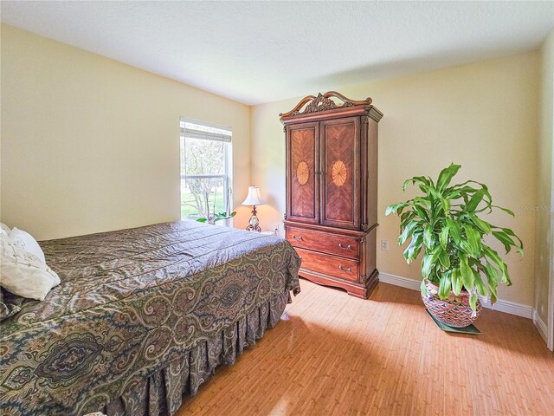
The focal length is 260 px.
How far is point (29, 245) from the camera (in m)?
1.462
